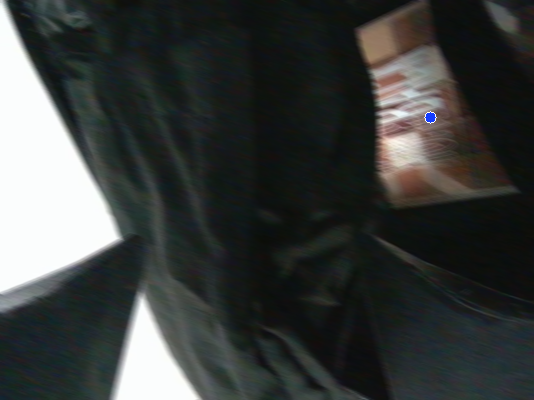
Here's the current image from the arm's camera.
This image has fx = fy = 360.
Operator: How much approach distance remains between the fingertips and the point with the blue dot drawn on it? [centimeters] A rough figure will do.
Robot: 7
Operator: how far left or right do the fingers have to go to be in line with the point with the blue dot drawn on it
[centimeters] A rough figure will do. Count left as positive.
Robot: -9
